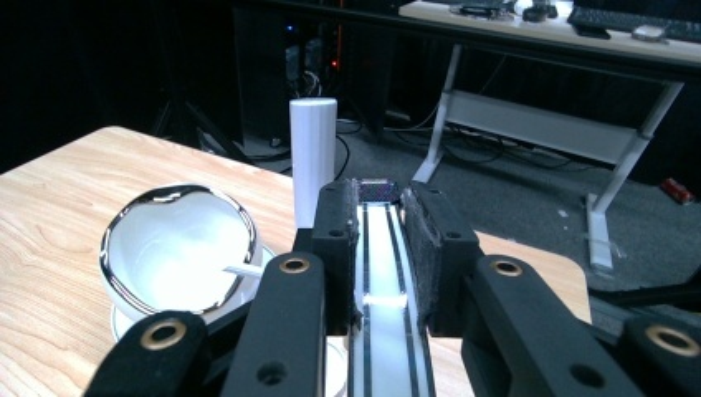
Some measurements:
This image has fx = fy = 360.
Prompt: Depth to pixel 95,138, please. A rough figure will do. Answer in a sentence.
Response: Pixel 95,138 sits 0.62 m from the camera.

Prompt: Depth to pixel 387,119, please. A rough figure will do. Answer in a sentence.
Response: Pixel 387,119 sits 2.15 m from the camera.

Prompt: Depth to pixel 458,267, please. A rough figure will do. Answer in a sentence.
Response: Pixel 458,267 sits 0.08 m from the camera.

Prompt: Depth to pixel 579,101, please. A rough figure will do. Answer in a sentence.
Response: Pixel 579,101 sits 1.54 m from the camera.

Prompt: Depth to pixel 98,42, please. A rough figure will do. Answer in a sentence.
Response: Pixel 98,42 sits 1.11 m from the camera.

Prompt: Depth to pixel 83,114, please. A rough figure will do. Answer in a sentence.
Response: Pixel 83,114 sits 1.13 m from the camera.

